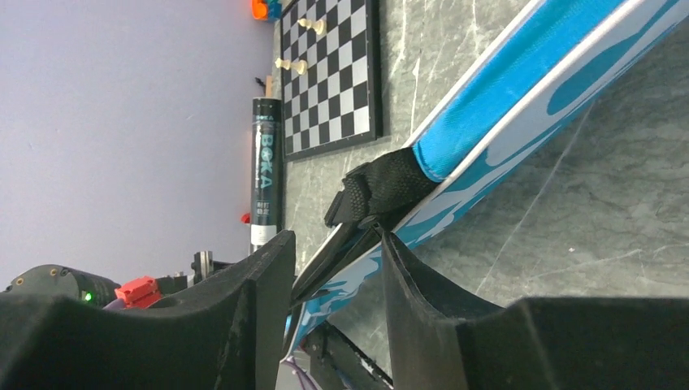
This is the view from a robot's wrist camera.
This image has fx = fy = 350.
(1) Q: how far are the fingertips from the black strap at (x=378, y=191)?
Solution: 2.6 cm
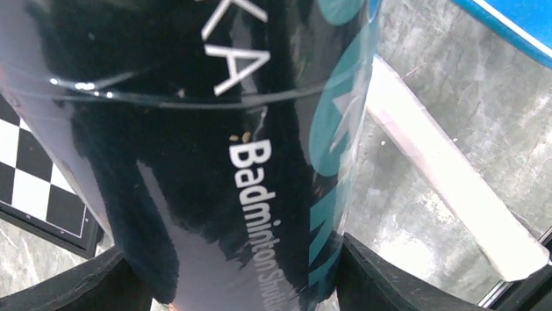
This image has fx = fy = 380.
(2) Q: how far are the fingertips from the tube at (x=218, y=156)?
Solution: 8.5 cm
